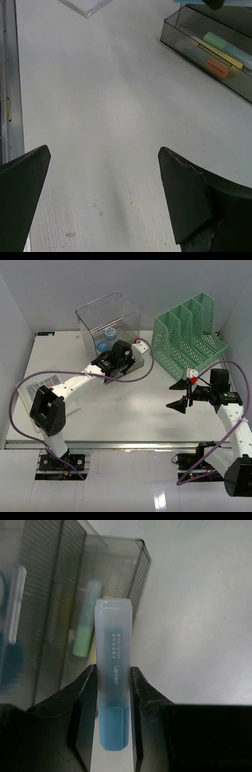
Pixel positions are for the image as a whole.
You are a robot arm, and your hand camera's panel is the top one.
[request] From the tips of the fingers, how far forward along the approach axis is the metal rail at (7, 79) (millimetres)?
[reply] About 266 mm
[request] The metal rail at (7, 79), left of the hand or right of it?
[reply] Left
